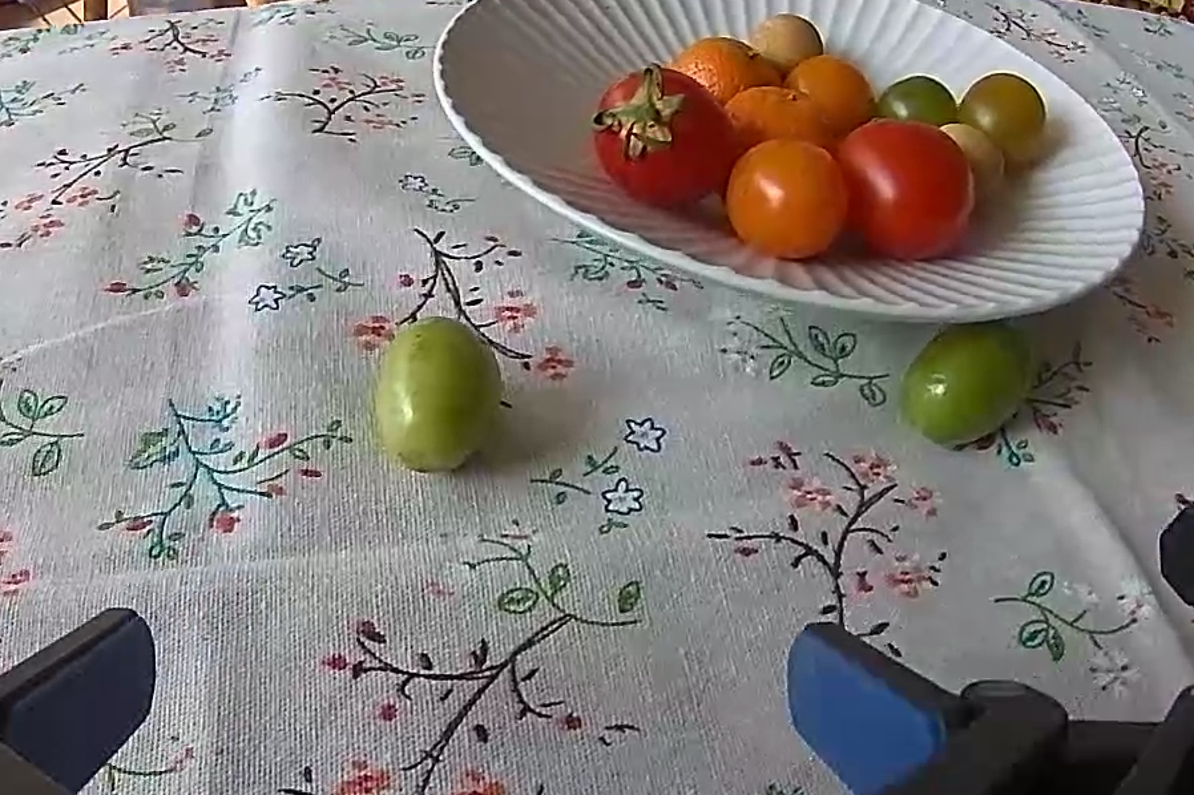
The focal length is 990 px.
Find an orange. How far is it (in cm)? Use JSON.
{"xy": [844, 84], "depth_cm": 27.8}
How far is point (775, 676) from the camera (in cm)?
17.6
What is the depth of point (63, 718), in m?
0.11
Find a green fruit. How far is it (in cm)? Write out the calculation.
Position in the image: (438, 383)
Edges: (436, 318), (436, 471)
Apparent size = 471 − 318 = 153 px
True size ≈ 3.3 cm
Depth = focal length × true size ÷ apparent size = 990 × 3.3 ÷ 153 = 21.4 cm
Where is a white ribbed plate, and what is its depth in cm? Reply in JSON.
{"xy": [527, 60], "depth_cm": 28.7}
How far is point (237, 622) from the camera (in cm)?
18.4
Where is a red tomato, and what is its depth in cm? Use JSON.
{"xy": [911, 180], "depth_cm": 22.1}
